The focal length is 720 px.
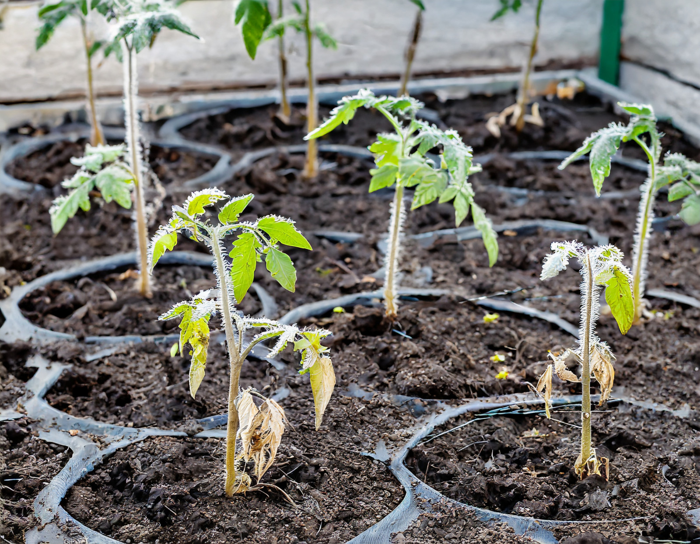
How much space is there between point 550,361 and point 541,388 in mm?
602

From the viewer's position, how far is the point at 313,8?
186 inches

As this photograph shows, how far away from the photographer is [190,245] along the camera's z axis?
10.0 ft

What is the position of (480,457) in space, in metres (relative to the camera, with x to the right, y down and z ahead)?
(0.33, 0.47, 1.83)

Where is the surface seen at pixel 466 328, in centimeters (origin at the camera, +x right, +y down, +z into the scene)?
(38, 19, 238)

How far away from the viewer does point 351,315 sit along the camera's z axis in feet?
7.84

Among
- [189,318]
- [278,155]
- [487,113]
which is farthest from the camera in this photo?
[487,113]

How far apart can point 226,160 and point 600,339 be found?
6.74 feet

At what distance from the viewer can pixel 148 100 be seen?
15.0 ft

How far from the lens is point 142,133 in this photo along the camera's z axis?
4027mm

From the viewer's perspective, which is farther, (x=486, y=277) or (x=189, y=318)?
(x=486, y=277)

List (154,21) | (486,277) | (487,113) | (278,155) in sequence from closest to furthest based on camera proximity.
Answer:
(154,21) < (486,277) < (278,155) < (487,113)

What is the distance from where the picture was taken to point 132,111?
7.64 ft

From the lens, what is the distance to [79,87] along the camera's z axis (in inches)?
180

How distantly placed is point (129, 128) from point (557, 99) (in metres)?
3.25

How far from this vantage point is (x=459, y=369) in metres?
2.16

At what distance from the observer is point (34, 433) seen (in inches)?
74.5

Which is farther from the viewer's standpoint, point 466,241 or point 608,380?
point 466,241

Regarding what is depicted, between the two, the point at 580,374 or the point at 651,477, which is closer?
the point at 651,477

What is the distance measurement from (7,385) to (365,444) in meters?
1.09

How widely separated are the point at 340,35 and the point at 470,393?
3.40 metres

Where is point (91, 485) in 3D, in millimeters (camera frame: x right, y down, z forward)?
(-614, 508, 1705)

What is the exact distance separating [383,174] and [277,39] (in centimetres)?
314
